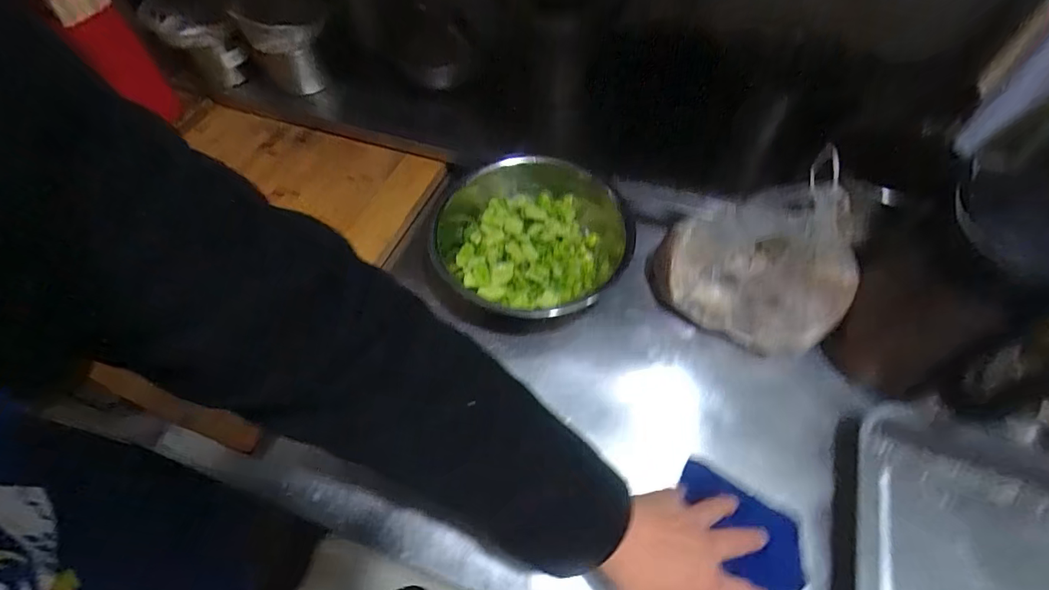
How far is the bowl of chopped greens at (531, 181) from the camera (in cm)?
64.4
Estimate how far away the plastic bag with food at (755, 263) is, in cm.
54.3
